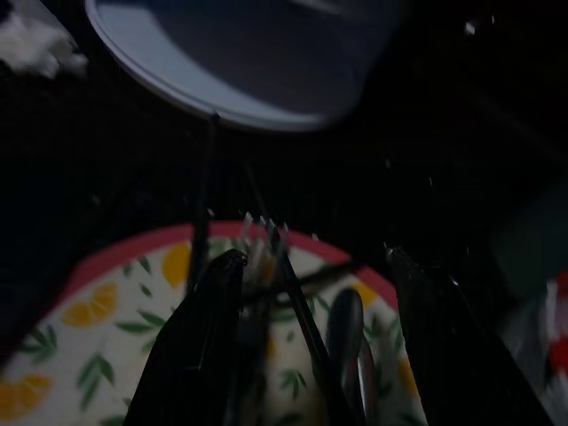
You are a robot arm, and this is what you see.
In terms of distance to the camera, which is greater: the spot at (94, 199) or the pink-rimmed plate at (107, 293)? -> The spot at (94, 199), by depth.
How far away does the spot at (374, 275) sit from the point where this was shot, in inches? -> The spot at (374, 275) sits about 7.8in away.
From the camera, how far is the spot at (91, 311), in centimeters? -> Around 14.3cm.
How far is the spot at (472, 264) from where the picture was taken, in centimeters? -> It's about 25.8cm away.
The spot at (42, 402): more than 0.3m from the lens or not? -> no
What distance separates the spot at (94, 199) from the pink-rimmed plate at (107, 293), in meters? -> My estimate is 0.058m.
